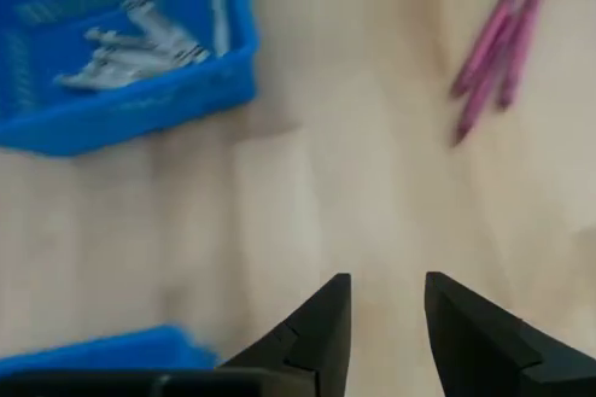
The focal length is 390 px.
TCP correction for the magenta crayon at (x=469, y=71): right: 5.6cm; up: 5.7cm
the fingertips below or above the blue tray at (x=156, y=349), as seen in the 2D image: above
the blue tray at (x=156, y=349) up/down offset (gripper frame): down: 4.5cm
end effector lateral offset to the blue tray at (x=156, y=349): left: 8.9cm
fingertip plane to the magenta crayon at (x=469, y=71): 14.8cm
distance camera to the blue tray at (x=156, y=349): 15.2cm
